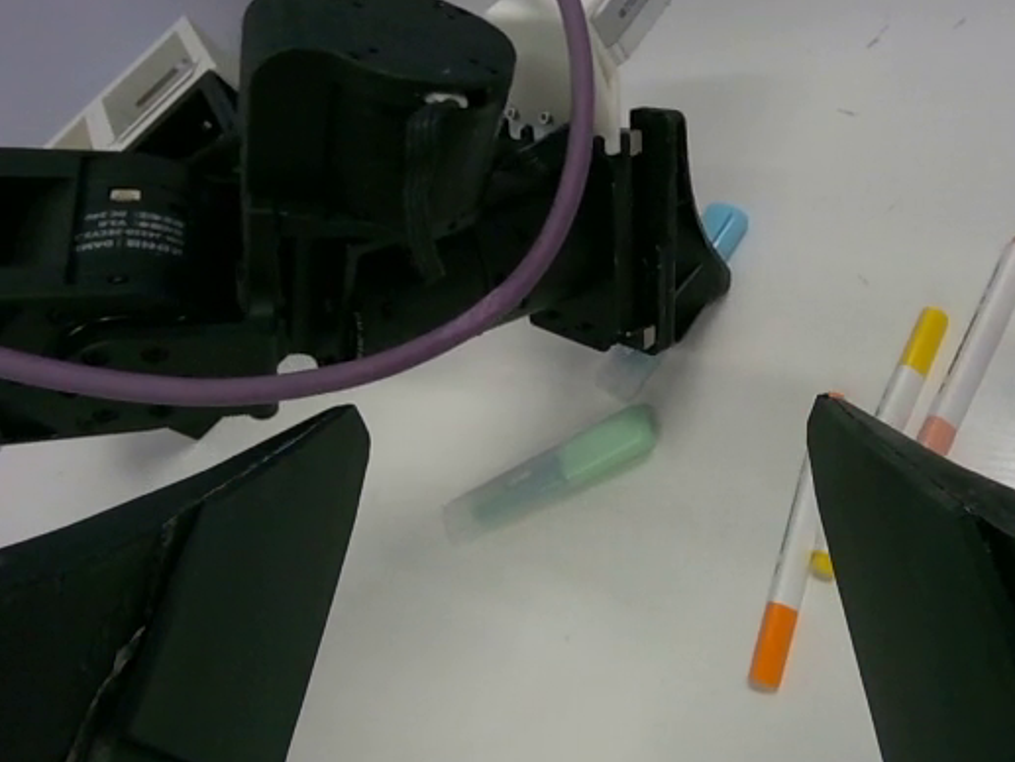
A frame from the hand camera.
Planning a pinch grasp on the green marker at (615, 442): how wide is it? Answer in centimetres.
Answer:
2.4 cm.
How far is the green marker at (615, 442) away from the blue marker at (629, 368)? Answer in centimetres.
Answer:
4.3 cm.
